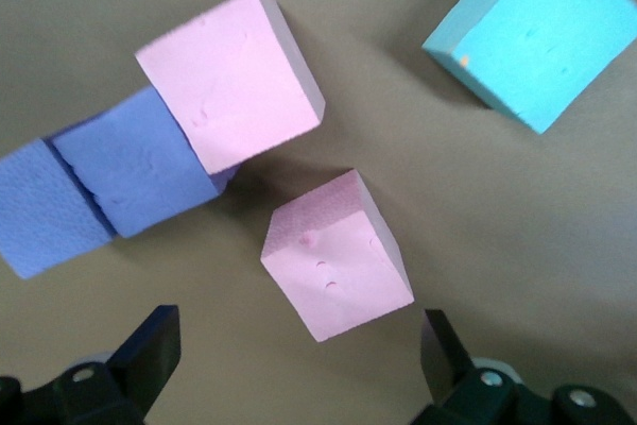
The horizontal offset in the image from the tool tip to the small pink block at <331, 255> is 13 mm right.
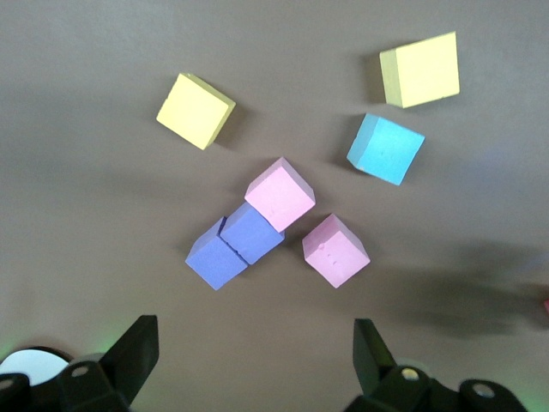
The horizontal offset in the image from the tool tip to the small pink block at <334, 251> is 84 mm right.
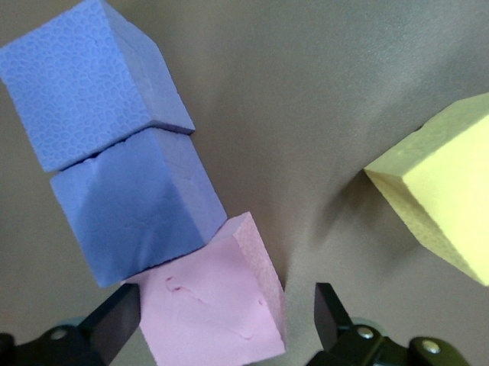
The horizontal offset in the image from the tool tip to the pink block at <212, 303> is 5 mm left.
